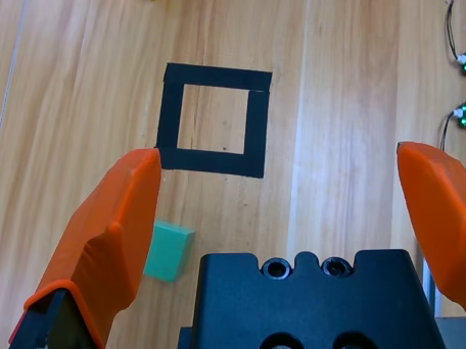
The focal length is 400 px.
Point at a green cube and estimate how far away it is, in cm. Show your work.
Pixel: (172, 241)
Edges: (162, 280), (175, 225)
Apparent size = sqrt((175 - 162)**2 + (280 - 225)**2) = 57 px
Physical size ~ 4.3 cm
Depth = focal length * physical size / apparent size = 400 * 4.3 / 57 = 30.2 cm
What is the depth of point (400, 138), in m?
0.371
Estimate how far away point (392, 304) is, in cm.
7.1
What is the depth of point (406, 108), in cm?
37.6
